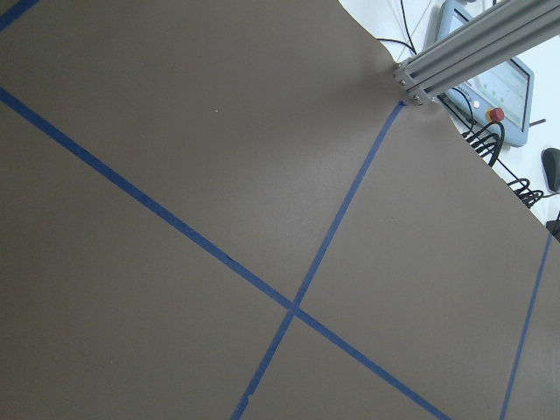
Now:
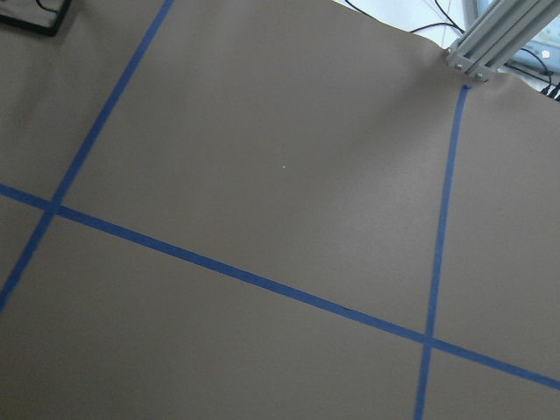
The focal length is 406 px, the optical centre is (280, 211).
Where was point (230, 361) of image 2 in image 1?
[102, 273]
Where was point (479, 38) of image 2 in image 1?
[428, 61]
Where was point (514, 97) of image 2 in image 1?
[437, 128]
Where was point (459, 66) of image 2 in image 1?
[403, 83]
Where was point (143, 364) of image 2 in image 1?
[8, 248]
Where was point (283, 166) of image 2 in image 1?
[216, 109]
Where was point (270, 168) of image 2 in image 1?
[203, 106]
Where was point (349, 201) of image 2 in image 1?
[266, 164]
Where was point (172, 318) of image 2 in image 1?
[55, 214]
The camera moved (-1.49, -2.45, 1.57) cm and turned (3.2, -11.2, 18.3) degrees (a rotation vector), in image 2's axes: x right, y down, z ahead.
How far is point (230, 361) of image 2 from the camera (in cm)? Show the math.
Same point in image 1: (102, 273)
Lens distortion: small
Corrected for the turn = (102, 273) rotated by (-3.2, 11.2, -18.3) degrees = (217, 330)
Shift in y = 330 - 361 = -31 px
Pixels from centre = 330 - 211 = 119 px
Depth = (focal length * move down - pixels from centre * move ahead) / shift = (406 * (-2.45) - 119 * 1.57) / (-31) = (-994.7 - 186.83) / (-31) = -1181.53 / (-31) = 38.1 cm
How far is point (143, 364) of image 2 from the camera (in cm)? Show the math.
Same point in image 1: (8, 248)
Lens distortion: small
Corrected for the turn = (8, 248) rotated by (-3.2, 11.2, -18.3) degrees = (133, 331)
Shift in y = 331 - 364 = -33 px
Pixels from centre = 331 - 211 = 120 px
Depth = (focal length * move down - pixels from centre * move ahead) / shift = (406 * (-2.45) - 120 * 1.57) / (-33) = (-994.7 - 188.4) / (-33) = -1183.1 / (-33) = 35.9 cm
